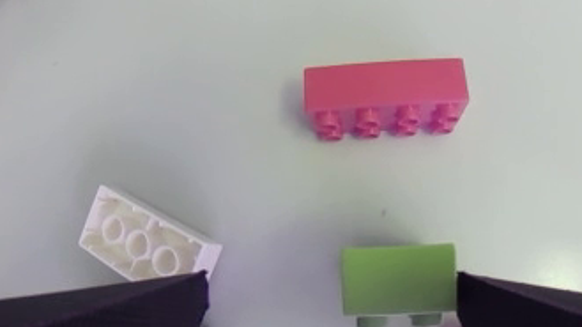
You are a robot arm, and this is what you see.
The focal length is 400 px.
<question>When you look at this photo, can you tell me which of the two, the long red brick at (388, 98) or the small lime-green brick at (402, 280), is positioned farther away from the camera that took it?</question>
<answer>The long red brick sits farther back.</answer>
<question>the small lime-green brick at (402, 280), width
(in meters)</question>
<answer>About 0.019m.</answer>
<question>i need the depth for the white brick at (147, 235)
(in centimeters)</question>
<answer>Somewhere near 16.0cm.</answer>
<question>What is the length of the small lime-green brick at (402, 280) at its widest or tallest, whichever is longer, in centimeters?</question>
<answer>Probably 3.1cm.</answer>
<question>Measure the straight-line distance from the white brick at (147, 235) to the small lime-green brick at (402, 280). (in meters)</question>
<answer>Close to 0.114m.</answer>
